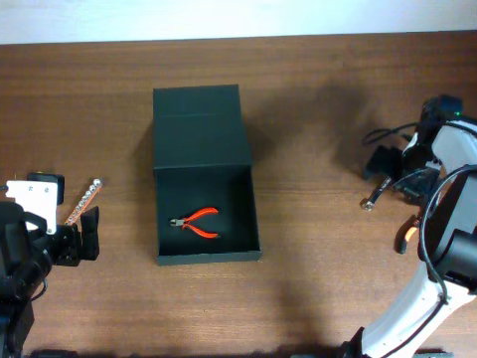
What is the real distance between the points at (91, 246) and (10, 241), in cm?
15.1
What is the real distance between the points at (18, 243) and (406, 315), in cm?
50.4
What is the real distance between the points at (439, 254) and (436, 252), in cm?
0.4
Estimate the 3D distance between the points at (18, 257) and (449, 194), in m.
0.511
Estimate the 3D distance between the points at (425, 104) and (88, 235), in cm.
64.1
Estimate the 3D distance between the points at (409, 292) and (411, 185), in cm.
31.3
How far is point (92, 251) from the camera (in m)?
0.629
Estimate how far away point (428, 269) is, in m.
0.559
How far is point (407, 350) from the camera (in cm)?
63.8
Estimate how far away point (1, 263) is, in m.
0.475
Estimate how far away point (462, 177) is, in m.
0.529
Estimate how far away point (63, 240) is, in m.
0.603
